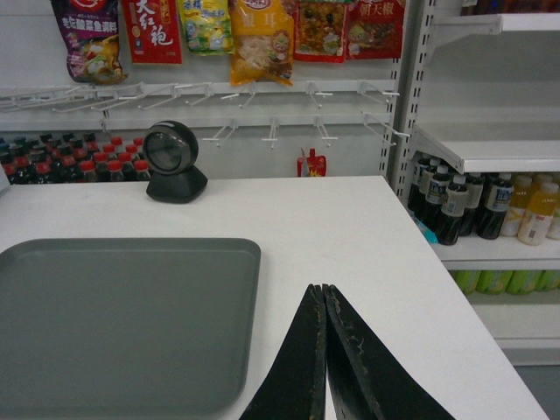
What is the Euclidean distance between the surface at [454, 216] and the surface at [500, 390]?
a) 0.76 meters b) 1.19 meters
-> a
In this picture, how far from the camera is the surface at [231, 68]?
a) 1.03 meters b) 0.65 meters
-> a
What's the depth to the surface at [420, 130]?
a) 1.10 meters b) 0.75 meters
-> a
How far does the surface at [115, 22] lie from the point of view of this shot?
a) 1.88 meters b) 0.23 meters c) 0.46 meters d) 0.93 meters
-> d
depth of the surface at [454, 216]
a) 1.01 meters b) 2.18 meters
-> a
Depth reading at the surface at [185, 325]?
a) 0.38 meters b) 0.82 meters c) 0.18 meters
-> a
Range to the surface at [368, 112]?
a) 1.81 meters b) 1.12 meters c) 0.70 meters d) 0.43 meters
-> b
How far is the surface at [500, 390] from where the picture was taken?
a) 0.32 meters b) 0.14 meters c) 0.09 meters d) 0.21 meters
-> a
